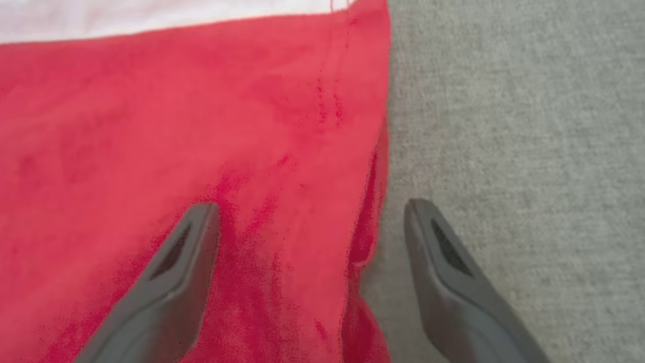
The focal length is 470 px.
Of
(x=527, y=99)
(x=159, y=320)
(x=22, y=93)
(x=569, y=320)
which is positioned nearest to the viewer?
(x=159, y=320)

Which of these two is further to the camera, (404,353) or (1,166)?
(1,166)

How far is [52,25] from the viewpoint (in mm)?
157

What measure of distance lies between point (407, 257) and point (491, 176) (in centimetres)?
3.0

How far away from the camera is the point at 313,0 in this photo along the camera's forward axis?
146 mm

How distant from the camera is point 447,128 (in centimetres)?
12.5

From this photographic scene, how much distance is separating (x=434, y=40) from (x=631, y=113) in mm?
57

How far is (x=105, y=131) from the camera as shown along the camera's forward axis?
0.14 metres

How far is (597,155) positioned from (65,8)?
0.17 m

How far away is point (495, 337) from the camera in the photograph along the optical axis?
71 millimetres

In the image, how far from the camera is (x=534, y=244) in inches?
4.18

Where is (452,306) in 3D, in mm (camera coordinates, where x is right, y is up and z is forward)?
(22, -22, 79)

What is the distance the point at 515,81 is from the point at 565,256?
51 mm

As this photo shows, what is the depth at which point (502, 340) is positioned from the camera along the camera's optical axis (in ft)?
0.23

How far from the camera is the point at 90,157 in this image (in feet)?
0.45

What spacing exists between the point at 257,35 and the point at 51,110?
0.224ft

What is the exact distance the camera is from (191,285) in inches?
3.43

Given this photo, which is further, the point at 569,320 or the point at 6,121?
the point at 6,121

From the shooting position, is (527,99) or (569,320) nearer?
(569,320)

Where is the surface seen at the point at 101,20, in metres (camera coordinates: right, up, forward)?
(-0.072, 0.053, 0.154)

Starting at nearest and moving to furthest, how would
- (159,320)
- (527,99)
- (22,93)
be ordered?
(159,320)
(527,99)
(22,93)

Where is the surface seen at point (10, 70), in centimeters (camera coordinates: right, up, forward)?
(-10.3, 3.7, 15.5)
